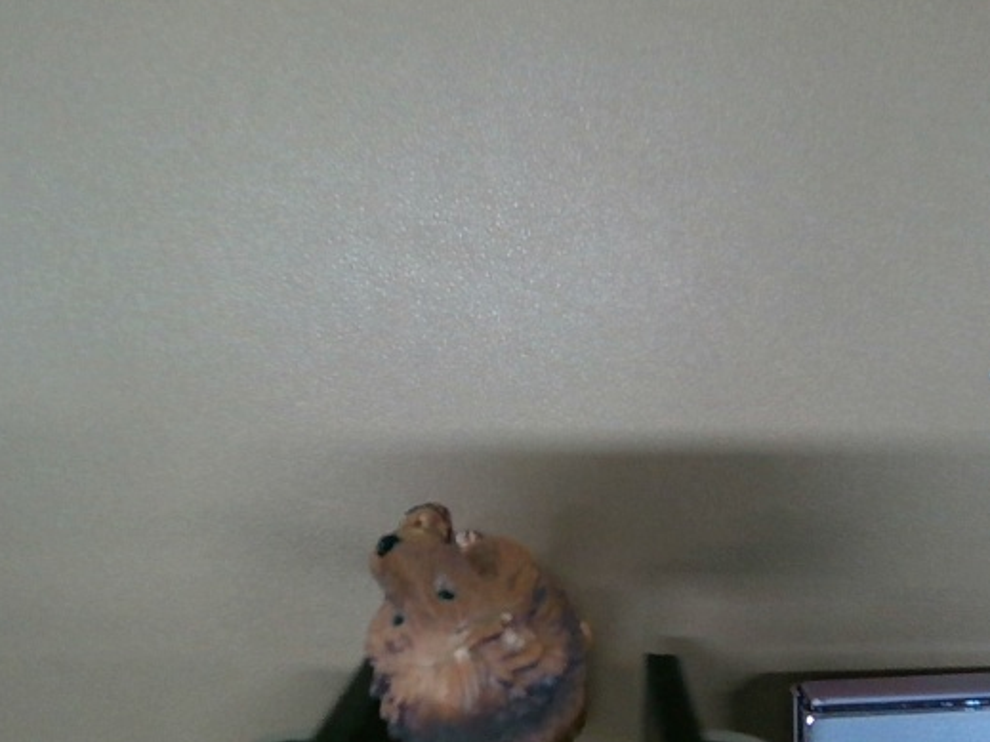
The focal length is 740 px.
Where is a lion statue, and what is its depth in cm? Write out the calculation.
Location: (475, 643)
Endpoints: (373, 681), (588, 689)
Apparent size = √((588 − 373)² + (689 − 681)²) = 215 px
Real size ≈ 3.5 cm
Distance from the camera = focal length × real size / apparent size = 740 × 3.5 / 215 = 12.0 cm
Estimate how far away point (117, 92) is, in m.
0.169
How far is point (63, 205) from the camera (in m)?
0.172
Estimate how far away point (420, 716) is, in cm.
11.0
